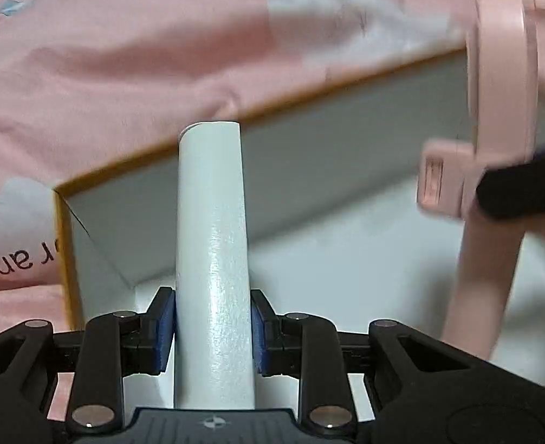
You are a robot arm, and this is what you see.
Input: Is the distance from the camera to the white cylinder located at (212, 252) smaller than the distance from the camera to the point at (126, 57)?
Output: Yep
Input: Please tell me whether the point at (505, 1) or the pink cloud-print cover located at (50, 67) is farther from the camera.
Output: The pink cloud-print cover located at (50, 67)
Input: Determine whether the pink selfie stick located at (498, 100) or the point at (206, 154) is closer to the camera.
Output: The pink selfie stick located at (498, 100)
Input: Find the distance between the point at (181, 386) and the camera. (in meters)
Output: 0.115 m
